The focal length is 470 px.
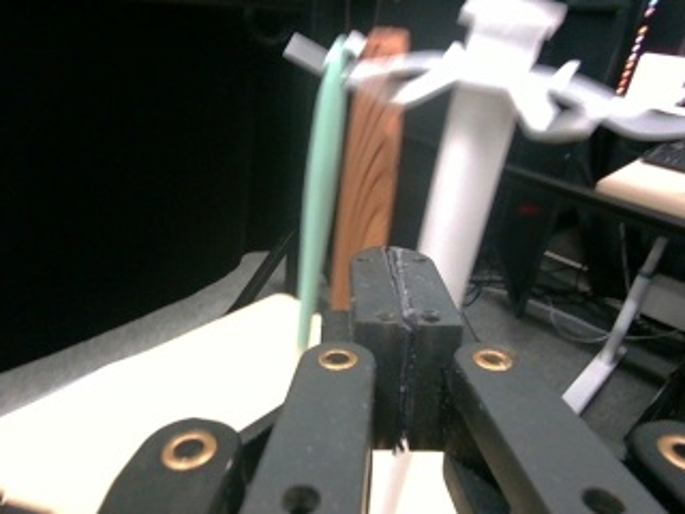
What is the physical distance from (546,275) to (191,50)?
5.746 ft

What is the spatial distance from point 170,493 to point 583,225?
84.81 inches

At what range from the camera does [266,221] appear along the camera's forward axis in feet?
5.96

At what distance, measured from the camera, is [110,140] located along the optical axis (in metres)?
1.21

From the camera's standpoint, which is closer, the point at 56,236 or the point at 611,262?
the point at 56,236

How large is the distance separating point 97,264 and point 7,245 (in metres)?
0.24

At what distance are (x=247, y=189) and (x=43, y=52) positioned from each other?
746 millimetres

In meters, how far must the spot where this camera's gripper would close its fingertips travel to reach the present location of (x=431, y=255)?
0.05

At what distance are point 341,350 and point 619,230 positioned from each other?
6.811ft

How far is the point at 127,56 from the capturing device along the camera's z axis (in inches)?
45.45

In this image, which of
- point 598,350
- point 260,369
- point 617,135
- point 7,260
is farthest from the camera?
point 598,350

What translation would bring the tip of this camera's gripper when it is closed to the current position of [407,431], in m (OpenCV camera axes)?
(0.002, 0.024, -0.031)

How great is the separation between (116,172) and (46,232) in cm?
23.3

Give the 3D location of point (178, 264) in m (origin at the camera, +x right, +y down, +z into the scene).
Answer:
(-0.548, 0.025, 1.561)

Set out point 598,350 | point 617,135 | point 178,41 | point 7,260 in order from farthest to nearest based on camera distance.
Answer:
point 598,350 → point 617,135 → point 178,41 → point 7,260

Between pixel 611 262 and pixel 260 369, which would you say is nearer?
pixel 260 369

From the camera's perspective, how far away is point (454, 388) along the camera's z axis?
70 millimetres

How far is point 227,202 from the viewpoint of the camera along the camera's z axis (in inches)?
63.57

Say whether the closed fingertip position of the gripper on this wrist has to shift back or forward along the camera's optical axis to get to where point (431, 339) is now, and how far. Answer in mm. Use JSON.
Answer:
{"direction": "back", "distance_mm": 35}

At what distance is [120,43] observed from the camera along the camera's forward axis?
1.13m

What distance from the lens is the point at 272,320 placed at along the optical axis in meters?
0.70

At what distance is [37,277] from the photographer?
121.4 centimetres

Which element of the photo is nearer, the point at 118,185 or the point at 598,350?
the point at 118,185

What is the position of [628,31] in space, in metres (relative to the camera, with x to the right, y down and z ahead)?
(0.806, -0.637, 1.294)

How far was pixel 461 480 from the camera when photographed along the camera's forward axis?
72 mm

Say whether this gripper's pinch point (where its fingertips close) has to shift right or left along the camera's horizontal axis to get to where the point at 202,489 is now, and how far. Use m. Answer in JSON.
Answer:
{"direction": "left", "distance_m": 0.025}

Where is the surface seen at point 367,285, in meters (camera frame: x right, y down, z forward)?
(0.005, 0.006, 0.090)
